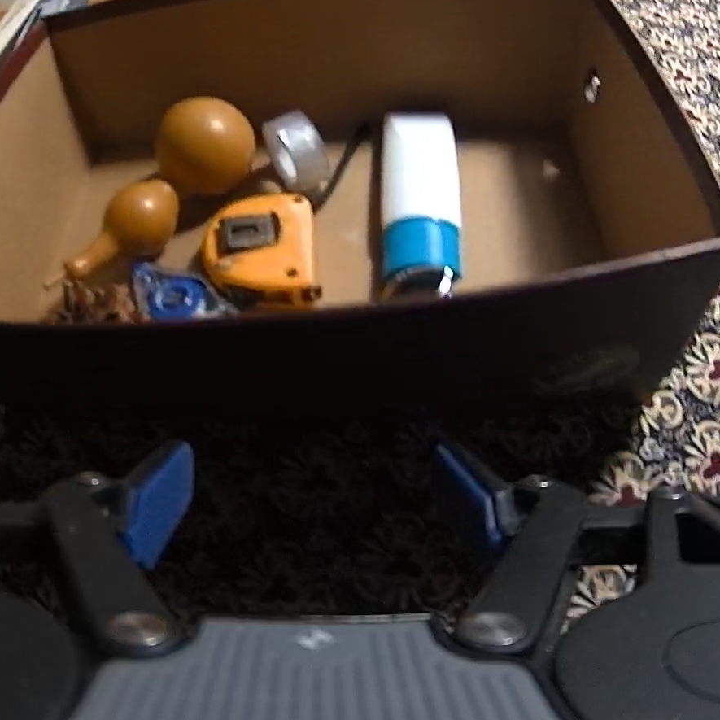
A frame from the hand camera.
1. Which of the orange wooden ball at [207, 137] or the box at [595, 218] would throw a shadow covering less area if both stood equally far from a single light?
The orange wooden ball
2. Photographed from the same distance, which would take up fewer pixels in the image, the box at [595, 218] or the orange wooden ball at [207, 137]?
The orange wooden ball
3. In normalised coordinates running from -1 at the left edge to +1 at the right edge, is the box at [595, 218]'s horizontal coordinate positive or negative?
Positive
